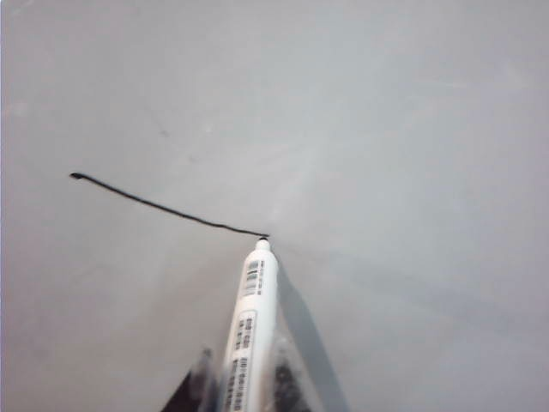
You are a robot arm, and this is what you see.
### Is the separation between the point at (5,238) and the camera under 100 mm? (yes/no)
No.

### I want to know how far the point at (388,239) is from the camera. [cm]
Roughly 15.6 cm from the viewpoint.

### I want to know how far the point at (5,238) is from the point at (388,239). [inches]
About 6.9 in, straight-line.

